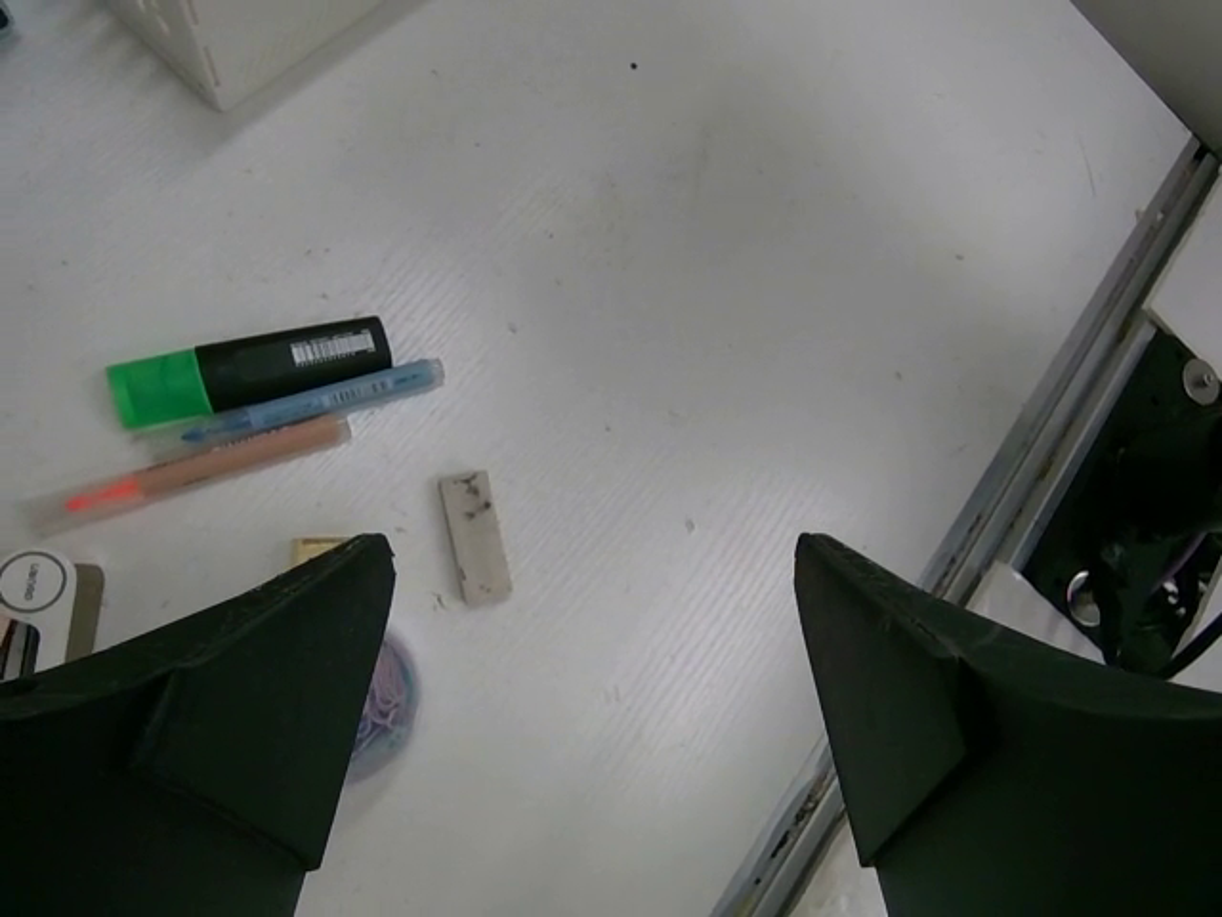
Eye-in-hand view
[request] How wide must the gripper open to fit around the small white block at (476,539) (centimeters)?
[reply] 2.1 centimeters
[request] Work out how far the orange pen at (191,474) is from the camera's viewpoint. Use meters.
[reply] 0.290 meters
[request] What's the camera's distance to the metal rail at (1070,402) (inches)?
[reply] 17.2 inches
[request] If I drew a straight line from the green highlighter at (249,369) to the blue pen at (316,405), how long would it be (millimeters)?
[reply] 29 millimeters
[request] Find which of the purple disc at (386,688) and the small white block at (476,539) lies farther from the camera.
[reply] the small white block
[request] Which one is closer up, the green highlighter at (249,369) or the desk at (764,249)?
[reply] the green highlighter
